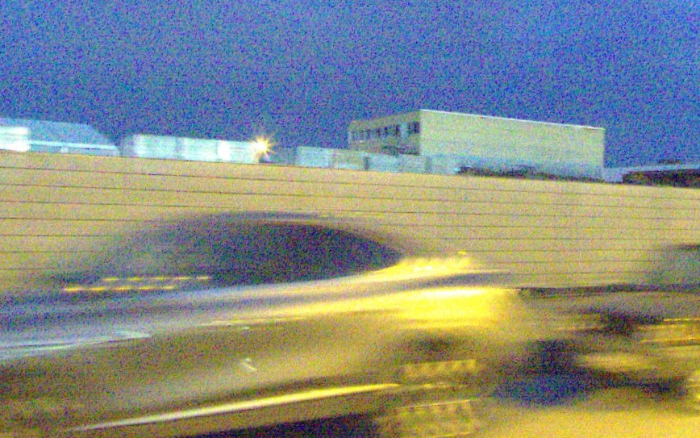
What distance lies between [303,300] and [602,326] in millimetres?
3235

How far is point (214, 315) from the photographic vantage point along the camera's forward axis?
4618 mm

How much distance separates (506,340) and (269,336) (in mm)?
1837

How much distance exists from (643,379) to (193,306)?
4.84 metres

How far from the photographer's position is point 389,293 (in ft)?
16.9

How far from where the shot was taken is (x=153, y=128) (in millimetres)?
53799

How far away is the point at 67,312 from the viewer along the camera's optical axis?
4256 millimetres

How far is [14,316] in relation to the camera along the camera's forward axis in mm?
4161

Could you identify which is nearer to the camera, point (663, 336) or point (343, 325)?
point (343, 325)

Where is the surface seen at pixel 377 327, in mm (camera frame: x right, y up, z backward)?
(185, -687, -5177)

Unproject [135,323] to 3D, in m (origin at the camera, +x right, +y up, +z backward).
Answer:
(-1.15, -0.55, -4.40)

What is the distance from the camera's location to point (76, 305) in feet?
14.3

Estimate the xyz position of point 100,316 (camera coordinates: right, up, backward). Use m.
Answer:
(-1.33, -0.51, -4.36)

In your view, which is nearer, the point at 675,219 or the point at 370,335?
the point at 370,335

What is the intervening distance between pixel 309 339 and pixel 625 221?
11.6 metres

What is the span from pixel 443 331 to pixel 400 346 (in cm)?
34

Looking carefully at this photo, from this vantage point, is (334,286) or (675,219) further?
(675,219)

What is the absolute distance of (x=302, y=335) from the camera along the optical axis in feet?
16.0

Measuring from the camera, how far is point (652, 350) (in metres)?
6.45

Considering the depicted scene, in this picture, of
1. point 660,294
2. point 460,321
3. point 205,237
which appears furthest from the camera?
point 660,294

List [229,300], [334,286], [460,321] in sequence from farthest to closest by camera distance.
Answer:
[460,321]
[334,286]
[229,300]

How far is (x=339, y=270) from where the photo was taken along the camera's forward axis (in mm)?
5065

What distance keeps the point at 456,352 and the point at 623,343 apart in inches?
80.2
